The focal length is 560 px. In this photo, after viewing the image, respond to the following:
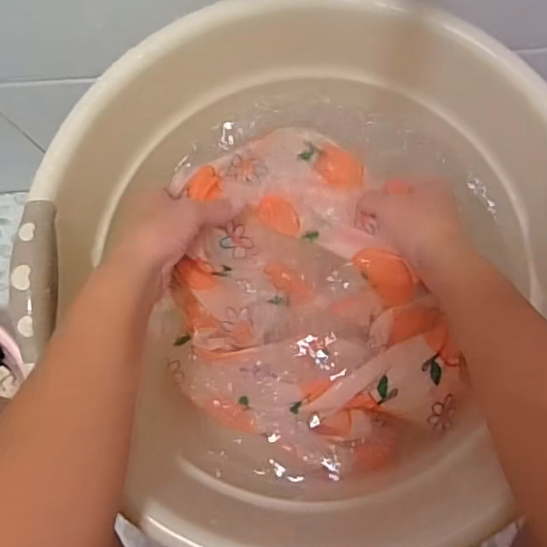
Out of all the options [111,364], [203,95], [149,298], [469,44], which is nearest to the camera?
[111,364]

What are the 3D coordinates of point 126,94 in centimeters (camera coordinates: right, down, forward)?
(-11.4, -13.9, 43.5)

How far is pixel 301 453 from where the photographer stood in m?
0.477

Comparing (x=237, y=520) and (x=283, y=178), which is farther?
(x=283, y=178)

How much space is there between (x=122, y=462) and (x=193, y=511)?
85 millimetres

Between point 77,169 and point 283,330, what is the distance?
213 millimetres

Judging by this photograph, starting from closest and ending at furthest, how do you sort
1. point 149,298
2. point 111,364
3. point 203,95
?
point 111,364
point 149,298
point 203,95

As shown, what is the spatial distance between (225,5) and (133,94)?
0.100 metres

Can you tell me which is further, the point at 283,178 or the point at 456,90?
the point at 283,178

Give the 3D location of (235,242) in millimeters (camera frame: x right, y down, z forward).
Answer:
(-32, -27, 478)

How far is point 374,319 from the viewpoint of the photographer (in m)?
0.479

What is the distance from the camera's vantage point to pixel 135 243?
37.7cm

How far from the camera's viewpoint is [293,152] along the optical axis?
1.685 ft

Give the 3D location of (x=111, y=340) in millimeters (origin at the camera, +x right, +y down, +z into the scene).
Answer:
(-98, 41, 341)

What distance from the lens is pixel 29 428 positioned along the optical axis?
0.301 m

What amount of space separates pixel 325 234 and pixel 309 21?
0.172m

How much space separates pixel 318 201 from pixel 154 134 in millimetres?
150

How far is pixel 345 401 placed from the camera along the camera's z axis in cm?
46.9

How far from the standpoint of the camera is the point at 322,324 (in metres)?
0.491

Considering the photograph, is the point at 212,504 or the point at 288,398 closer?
the point at 212,504

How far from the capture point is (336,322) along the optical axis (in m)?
0.489

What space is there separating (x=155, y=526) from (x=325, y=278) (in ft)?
0.795

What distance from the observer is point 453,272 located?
1.250ft
